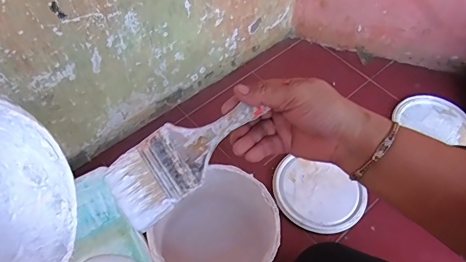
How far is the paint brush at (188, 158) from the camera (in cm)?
39.8
